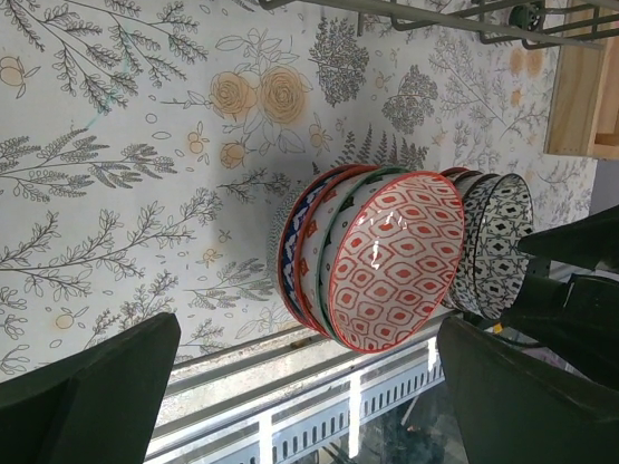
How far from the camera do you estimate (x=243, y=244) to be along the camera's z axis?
0.315 meters

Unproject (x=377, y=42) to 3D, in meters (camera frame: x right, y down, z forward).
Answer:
(0.056, -0.155, 0.358)

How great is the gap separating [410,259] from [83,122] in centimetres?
22.6

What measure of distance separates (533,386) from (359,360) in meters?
0.356

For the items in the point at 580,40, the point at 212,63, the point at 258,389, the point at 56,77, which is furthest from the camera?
the point at 580,40

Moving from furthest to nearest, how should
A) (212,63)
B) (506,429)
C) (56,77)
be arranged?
(212,63)
(56,77)
(506,429)

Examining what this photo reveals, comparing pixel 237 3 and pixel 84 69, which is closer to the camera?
pixel 84 69

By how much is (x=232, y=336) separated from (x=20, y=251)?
150 millimetres

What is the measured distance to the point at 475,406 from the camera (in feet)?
0.334

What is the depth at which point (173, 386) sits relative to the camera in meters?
0.301

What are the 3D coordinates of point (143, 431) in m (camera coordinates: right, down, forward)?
(-0.043, 0.051, 0.109)

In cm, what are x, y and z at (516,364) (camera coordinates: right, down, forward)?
(4.2, 2.7, 8.7)

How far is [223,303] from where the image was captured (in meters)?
0.314

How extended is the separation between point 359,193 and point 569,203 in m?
0.549

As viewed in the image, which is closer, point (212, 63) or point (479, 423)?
point (479, 423)

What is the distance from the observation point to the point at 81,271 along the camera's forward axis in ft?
0.828

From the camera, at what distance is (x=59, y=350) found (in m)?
0.252

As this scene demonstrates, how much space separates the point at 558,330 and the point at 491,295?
10.2cm

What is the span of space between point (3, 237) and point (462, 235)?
0.272 meters

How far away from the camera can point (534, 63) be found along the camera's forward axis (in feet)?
1.683

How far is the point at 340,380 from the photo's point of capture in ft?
1.320

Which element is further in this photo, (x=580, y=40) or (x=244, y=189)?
(x=580, y=40)

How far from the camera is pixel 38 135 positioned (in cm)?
22.8
